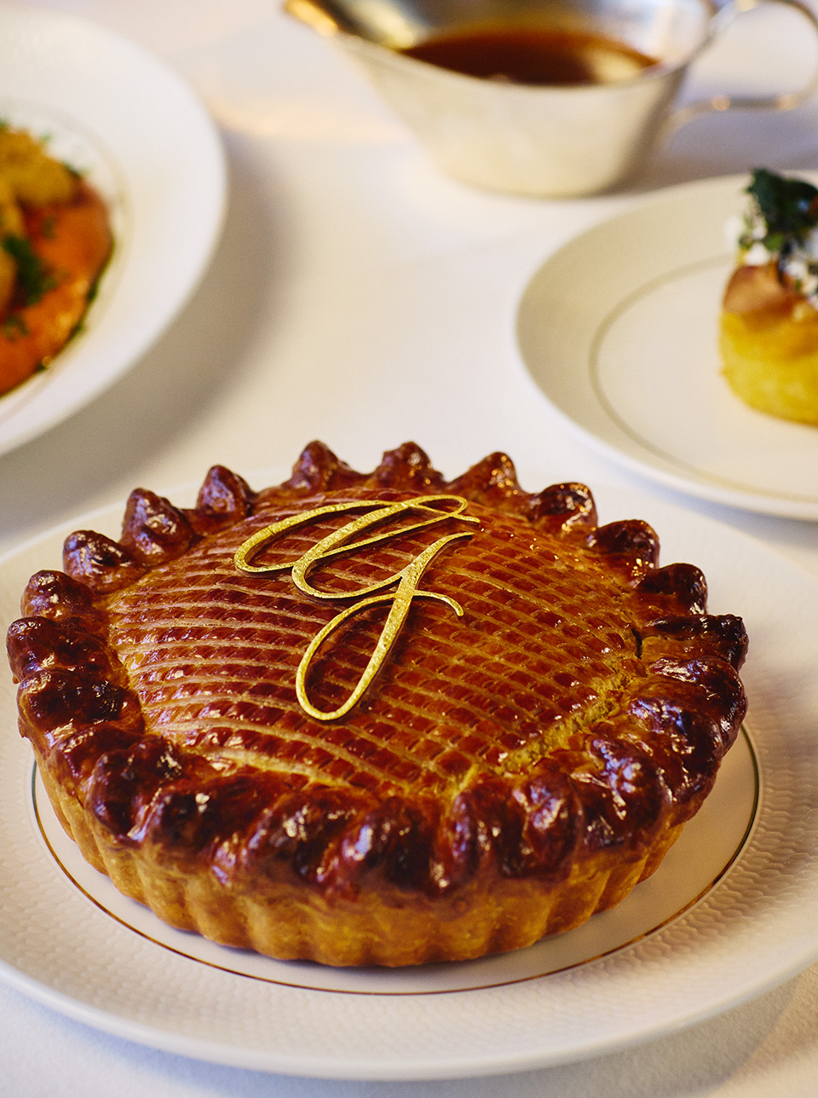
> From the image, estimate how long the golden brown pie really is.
17.5 centimetres end to end.
